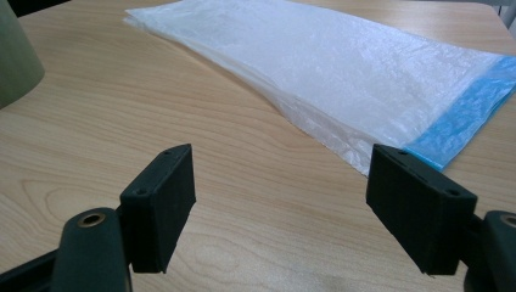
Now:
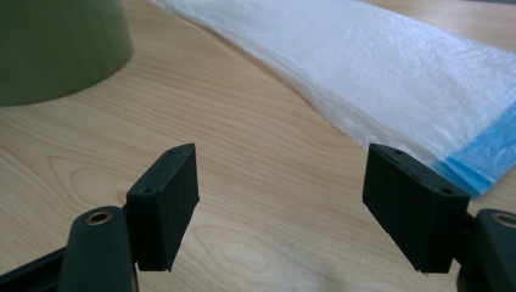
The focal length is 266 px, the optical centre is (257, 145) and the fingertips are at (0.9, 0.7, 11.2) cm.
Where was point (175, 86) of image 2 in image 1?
[146, 102]
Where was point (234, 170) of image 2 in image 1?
[204, 178]
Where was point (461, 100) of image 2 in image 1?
[416, 94]
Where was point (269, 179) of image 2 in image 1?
[238, 183]
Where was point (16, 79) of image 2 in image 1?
out of view
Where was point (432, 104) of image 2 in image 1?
[390, 100]
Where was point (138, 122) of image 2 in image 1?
[111, 139]
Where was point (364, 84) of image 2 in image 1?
[327, 86]
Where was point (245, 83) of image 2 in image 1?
[215, 94]
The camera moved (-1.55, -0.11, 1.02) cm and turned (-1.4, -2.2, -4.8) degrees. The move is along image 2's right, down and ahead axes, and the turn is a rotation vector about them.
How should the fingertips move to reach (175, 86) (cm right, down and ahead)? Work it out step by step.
In image 1: (146, 102)
Lens distortion: small
Without the rotation = (146, 102) rotated by (1.4, 2.2, 4.8) degrees = (162, 87)
Shift in x = 162 − 175 = -13 px
Pixels from centre = 162 − 257 = -95 px
Depth = (focal length × move right − pixels from centre × move ahead) ÷ shift = (266 × (-1.55) − (-95) × 1.02) ÷ (-13) = (-412.3 − (-96.9)) ÷ (-13) = -315.4 ÷ (-13) = 24.3 cm
Right of the camera = (x − centre x) × depth ÷ focal length = (175 − 257) × 24.3 ÷ 266 = -7.5 cm
Down from the camera = (y − centre y) × depth ÷ focal length = (86 − 145) × 24.3 ÷ 266 = -5.4 cm
From the fingertips = (right, down, depth) − fingertips = (-7.5, -5.4, 24.3) − (0.9, 0.7, 11.2) = (-8.4, -6.1, 13.1) cm
Would the fingertips close on that exact spot? no
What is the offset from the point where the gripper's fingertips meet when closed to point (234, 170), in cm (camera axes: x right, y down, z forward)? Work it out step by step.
In image 1: (204, 178)
Lens distortion: small
Without the rotation = (204, 178) rotated by (1.4, 2.2, 4.8) degrees = (212, 167)
Shift in x = 212 − 234 = -22 px
Pixels from centre = 212 − 257 = -45 px
Depth = (focal length × move right − pixels from centre × move ahead) ÷ shift = (266 × (-1.55) − (-45) × 1.02) ÷ (-22) = (-412.3 − (-45.9)) ÷ (-22) = -366.4 ÷ (-22) = 16.7 cm
Right of the camera = (x − centre x) × depth ÷ focal length = (234 − 257) × 16.7 ÷ 266 = -1.4 cm
Down from the camera = (y − centre y) × depth ÷ focal length = (170 − 145) × 16.7 ÷ 266 = 1.6 cm
From the fingertips = (right, down, depth) − fingertips = (-1.4, 1.6, 16.7) − (0.9, 0.7, 11.2) = (-2.3, 0.9, 5.5) cm
Would the fingertips close on that exact spot? no
